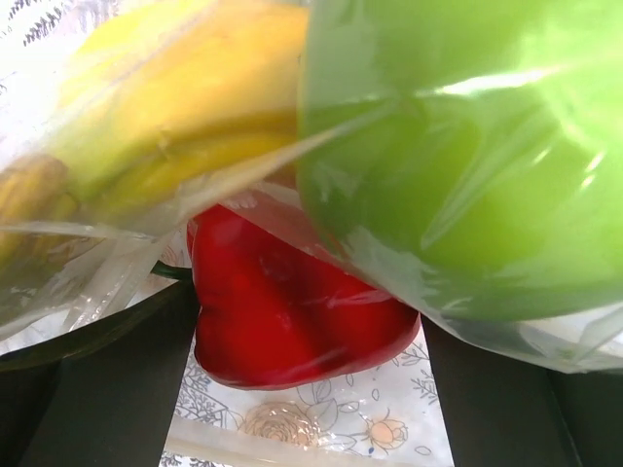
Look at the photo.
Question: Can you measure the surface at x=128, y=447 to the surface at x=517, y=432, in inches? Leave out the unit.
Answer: 3.5

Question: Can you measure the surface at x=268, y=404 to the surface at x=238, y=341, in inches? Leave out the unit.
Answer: 3.6

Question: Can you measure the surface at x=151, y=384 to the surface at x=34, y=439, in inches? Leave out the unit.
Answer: 1.6

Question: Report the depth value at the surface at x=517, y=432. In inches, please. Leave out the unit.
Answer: 3.1

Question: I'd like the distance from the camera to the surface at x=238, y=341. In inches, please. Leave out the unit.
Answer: 4.4

